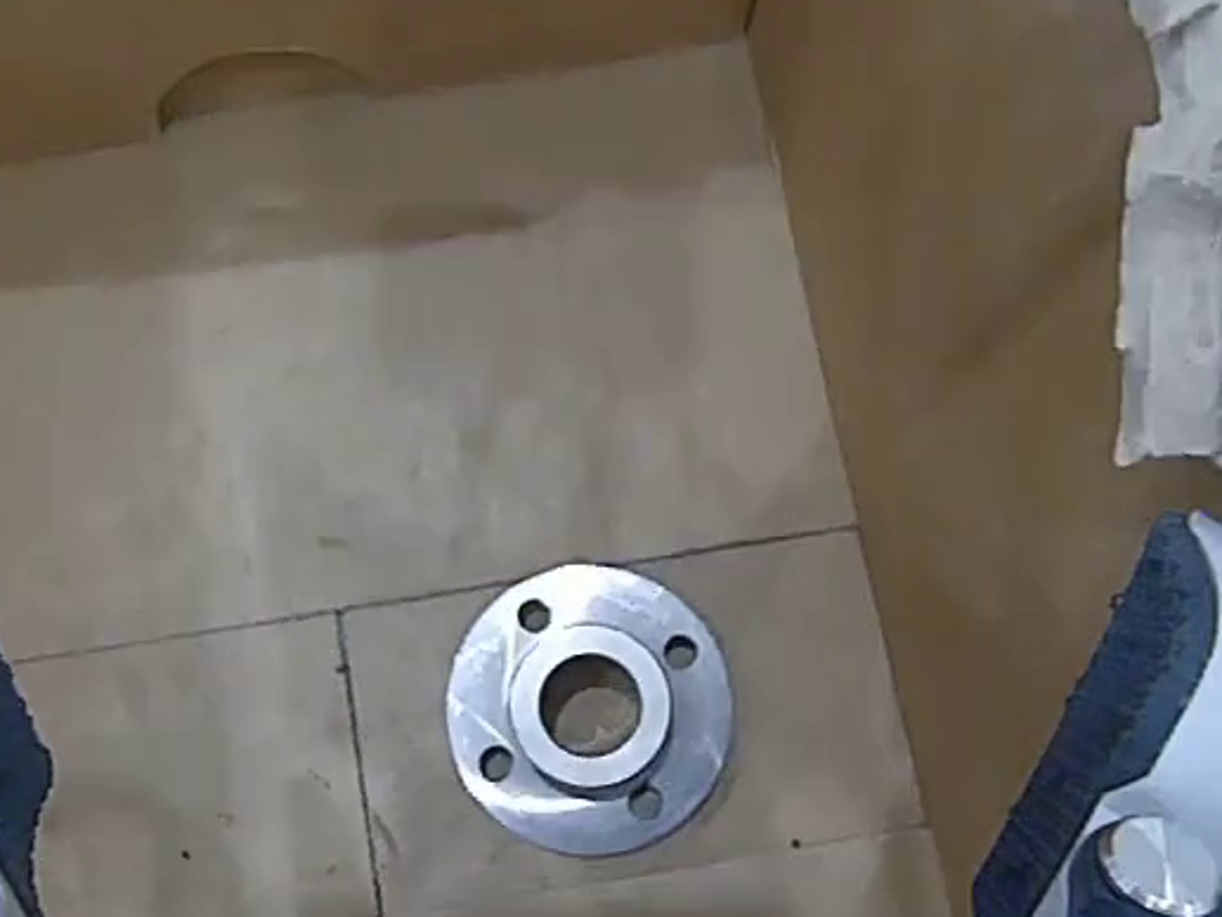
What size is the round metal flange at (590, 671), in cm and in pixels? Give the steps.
True size ≈ 5.6 cm
Endpoints: (590, 566), (590, 856)
Size in the image = 856 - 566 = 290 px
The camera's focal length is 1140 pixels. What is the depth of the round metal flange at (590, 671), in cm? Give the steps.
Distance from the camera = focal length * true size / size in the image = 1140 * 5.6 / 290 = 22.0 cm
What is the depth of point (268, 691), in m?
0.228
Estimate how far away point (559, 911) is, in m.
0.217
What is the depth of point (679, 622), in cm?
21.7
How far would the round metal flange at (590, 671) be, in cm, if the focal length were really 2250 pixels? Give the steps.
Distance from the camera = focal length * true size / size in the image = 2250 * 5.6 / 290 = 43.4 cm
